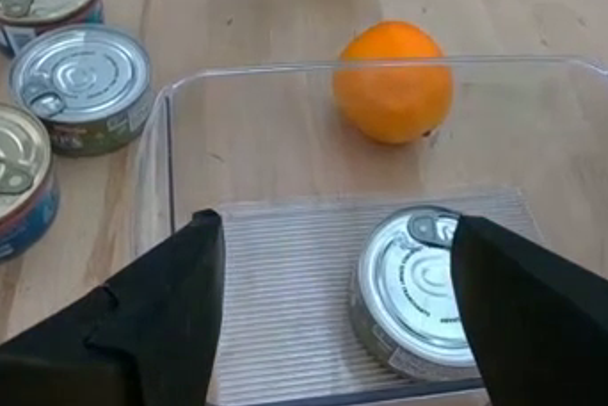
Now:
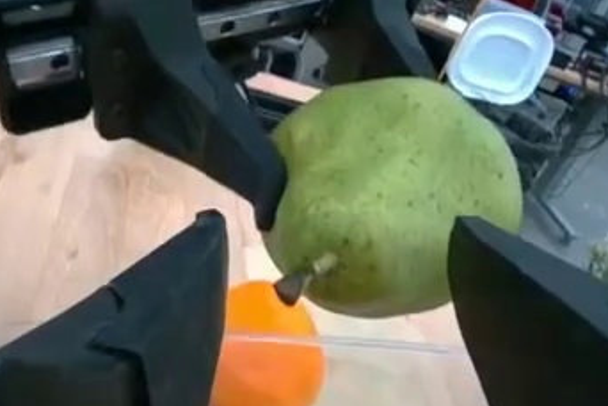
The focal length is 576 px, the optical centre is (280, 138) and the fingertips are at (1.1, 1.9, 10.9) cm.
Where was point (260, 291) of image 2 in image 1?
[387, 28]
